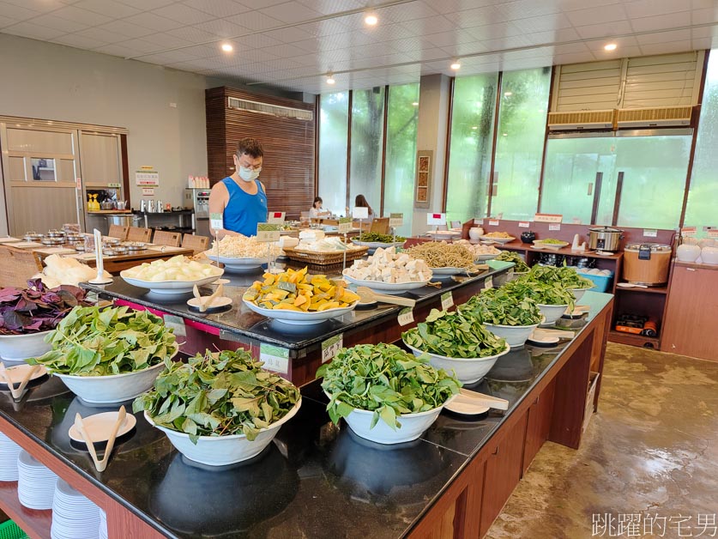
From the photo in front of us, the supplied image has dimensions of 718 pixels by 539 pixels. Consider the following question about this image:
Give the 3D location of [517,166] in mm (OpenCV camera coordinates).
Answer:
(2722, -1758, 7910)

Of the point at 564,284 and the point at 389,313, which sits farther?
the point at 564,284

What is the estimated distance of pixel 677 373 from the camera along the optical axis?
4.12 m

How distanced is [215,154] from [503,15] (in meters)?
5.42

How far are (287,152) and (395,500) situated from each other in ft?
29.8

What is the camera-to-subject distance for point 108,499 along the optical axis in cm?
98

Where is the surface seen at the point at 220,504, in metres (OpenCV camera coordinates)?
(-0.28, 0.48, 0.94)

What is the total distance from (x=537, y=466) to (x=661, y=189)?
576cm

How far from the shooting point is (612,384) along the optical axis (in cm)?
388

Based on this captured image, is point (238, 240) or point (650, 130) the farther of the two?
point (650, 130)

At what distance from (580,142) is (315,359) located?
7.07 metres

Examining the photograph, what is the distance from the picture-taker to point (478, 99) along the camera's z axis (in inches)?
323

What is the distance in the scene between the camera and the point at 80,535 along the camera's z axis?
1.20 metres

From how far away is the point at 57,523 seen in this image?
4.00 ft

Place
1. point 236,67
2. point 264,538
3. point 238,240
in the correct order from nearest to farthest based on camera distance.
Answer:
point 264,538, point 238,240, point 236,67

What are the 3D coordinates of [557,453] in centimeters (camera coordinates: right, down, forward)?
(122, 113, 284)

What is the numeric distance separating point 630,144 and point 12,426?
7.80 metres

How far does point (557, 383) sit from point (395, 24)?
14.9 ft

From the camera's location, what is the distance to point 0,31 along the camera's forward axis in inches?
233

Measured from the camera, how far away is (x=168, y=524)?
88 centimetres

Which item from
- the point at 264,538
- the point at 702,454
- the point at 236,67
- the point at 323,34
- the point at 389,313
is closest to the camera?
the point at 264,538

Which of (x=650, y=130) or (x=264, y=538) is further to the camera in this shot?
(x=650, y=130)

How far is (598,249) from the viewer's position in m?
5.18
